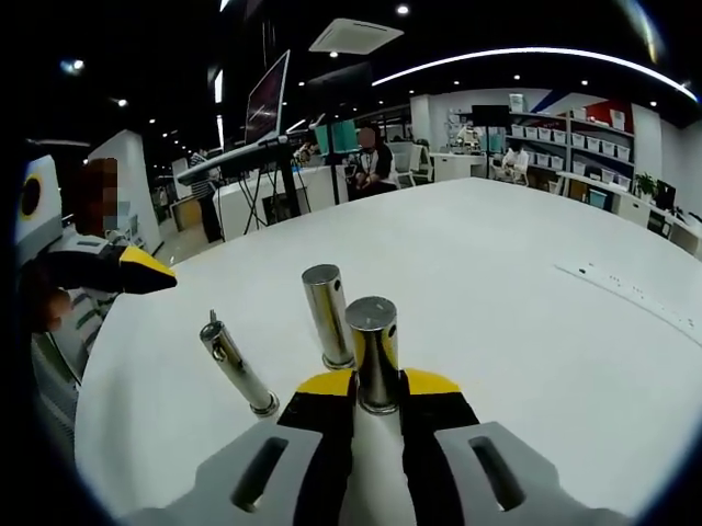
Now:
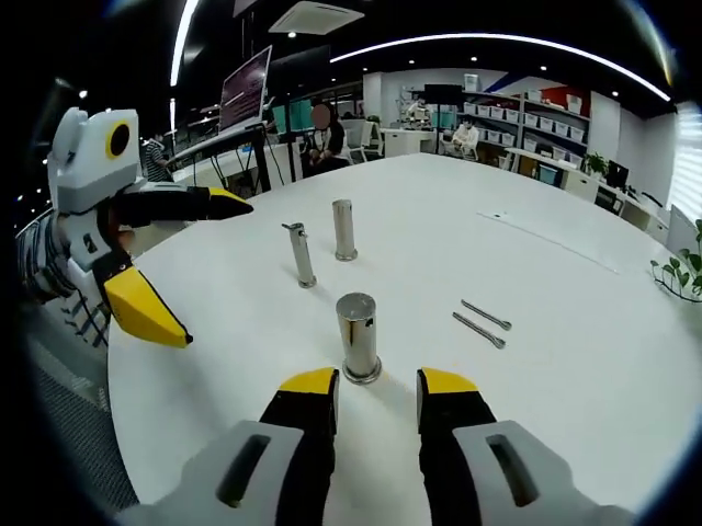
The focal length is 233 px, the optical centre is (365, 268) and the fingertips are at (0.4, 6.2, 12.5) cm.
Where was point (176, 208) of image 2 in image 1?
[91, 274]
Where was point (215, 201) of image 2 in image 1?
[126, 268]
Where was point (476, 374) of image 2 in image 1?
out of view
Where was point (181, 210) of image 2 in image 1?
[97, 278]
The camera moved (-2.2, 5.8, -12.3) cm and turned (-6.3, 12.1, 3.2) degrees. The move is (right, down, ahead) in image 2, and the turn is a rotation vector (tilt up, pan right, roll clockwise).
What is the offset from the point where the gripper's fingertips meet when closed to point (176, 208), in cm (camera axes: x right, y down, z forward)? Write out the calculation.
In image 1: (91, 274)
Lens distortion: too large to triangulate
Depth by eye ≈ 14.6 cm
Right of the camera ≈ -16.4 cm
Down from the camera ≈ -5.1 cm
Offset = (right, down, depth) − fingertips = (-16.4, -5.1, 14.6) − (0.4, 6.2, 12.5) = (-16.8, -11.3, 2.1) cm
Would the fingertips close on that exact spot? no
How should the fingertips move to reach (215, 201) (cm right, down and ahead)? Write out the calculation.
In image 1: (126, 268)
Lens distortion: too large to triangulate
Depth by eye ≈ 17.0 cm
Right of the camera ≈ -13.4 cm
Down from the camera ≈ -6.0 cm
Offset = (right, down, depth) − fingertips = (-13.4, -6.0, 17.0) − (0.4, 6.2, 12.5) = (-13.8, -12.2, 4.5) cm
Would the fingertips close on that exact spot? no
